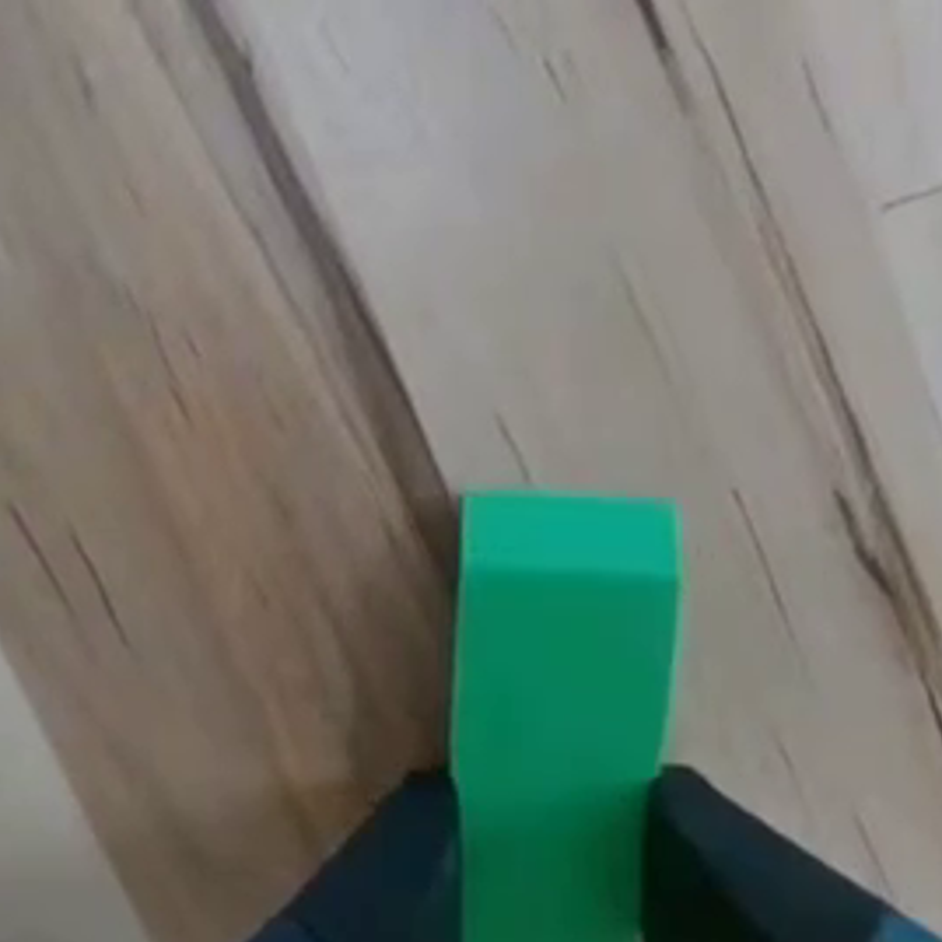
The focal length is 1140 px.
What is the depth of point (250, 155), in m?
0.08
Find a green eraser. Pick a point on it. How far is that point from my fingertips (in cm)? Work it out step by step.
Where the fingertips would meet: pixel (562, 819), depth ≈ 10.9 cm
Green eraser: pixel (562, 782), depth ≈ 9.3 cm
Forward = object depth − fingertip depth = 9.3 − 10.9 = -1.6 cm
Right of the fingertips ≈ -0.2 cm
Down from the fingertips ≈ -0.6 cm
Straight-line distance = √(forward² + right² + down²) = √((-1.6)² + (-0.2)² + (-0.6)²) = 1.7 cm
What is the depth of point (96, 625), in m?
0.09
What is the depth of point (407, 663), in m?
0.09
